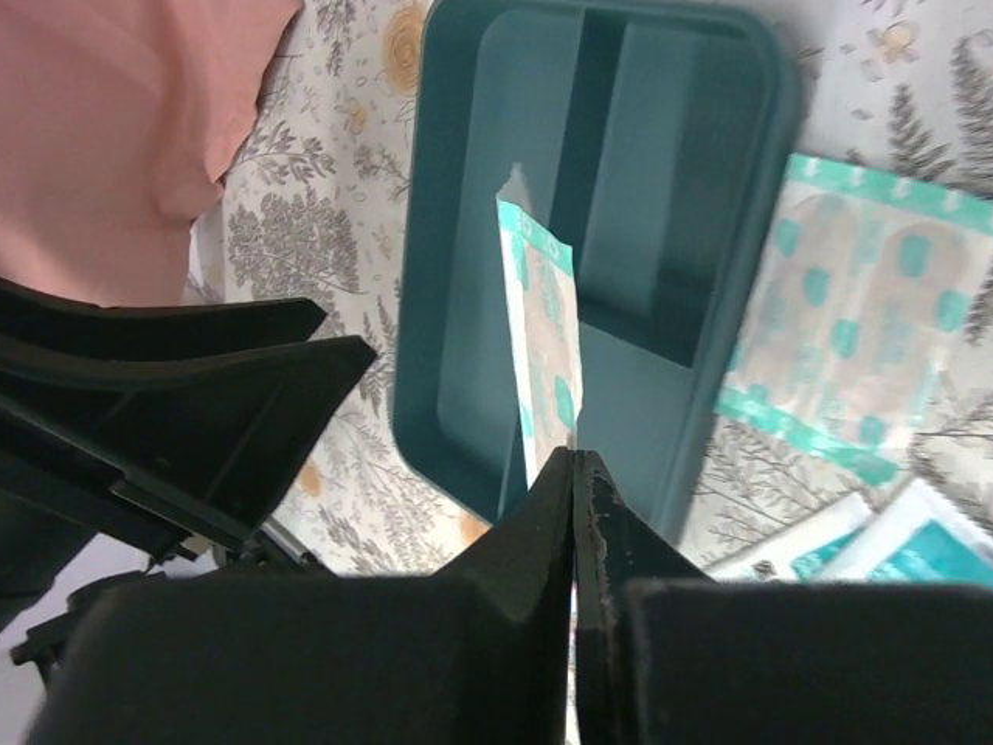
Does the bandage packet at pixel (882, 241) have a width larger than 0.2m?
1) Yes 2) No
2) No
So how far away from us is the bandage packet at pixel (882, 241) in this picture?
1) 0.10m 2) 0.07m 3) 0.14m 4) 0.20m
4) 0.20m
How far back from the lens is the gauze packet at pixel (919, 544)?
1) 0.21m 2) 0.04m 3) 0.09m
1) 0.21m
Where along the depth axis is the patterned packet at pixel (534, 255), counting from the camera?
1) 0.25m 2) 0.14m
2) 0.14m
